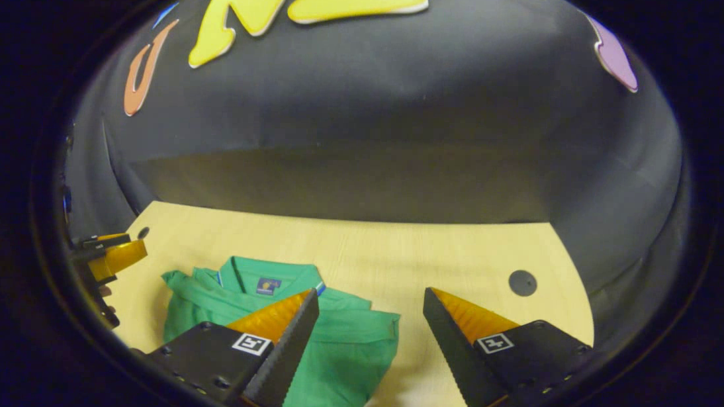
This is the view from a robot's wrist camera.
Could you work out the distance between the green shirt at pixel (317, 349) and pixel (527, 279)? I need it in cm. approximately 31.5 centimeters
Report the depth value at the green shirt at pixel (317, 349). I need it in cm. approximately 18.0 centimeters
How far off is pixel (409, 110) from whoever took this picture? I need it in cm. approximately 18.7 centimeters
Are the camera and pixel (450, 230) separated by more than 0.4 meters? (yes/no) no
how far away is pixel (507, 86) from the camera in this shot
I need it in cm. approximately 14.1 centimeters
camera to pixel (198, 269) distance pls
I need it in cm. approximately 26.5 centimeters
